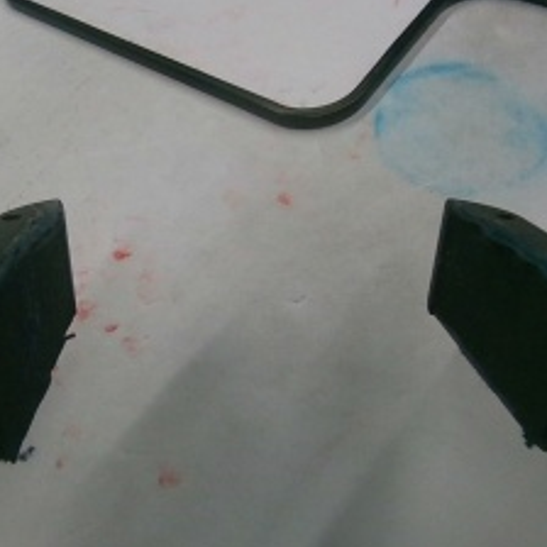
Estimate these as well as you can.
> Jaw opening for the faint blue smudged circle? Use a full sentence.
The breadth of the faint blue smudged circle is about 0.046 metres.
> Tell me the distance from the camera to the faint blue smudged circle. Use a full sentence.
The range from the camera to the faint blue smudged circle is 0.142 metres.
